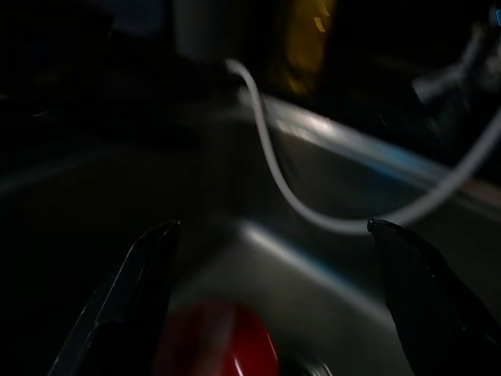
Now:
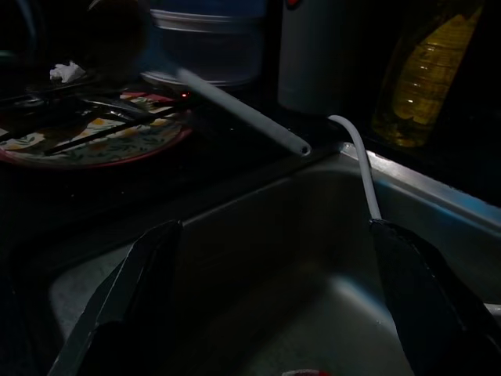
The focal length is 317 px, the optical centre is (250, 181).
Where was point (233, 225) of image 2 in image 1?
[121, 166]
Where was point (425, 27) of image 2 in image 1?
out of view
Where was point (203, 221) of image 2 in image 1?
[81, 159]
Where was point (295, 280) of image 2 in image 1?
[202, 229]
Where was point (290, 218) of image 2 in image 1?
[188, 164]
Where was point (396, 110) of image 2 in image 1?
[288, 56]
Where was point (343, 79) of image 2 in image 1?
[238, 25]
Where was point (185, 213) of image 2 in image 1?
[58, 150]
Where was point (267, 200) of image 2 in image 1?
[159, 143]
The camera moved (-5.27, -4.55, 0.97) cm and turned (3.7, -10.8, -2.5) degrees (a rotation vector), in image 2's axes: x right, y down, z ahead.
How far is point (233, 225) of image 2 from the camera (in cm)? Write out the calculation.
Match in image 1: (121, 166)
Lens distortion: small
Corrected for the turn = (121, 166) rotated by (-3.7, 10.8, 2.5) degrees = (187, 183)
Disparity in x = 187 − 233 = -46 px
Pixels from centre = 187 − 250 = -63 px
Depth = (focal length × move right − pixels from centre × move ahead) ÷ disparity = (317 × (-5.27) − (-63) × 0.97) ÷ (-46) = (-1670.59 − (-61.11)) ÷ (-46) = -1609.48 ÷ (-46) = 35.0 cm
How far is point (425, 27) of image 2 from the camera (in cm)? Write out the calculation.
Match in image 1: out of view, so can't triangulate
Depth ≈ 37.3 cm
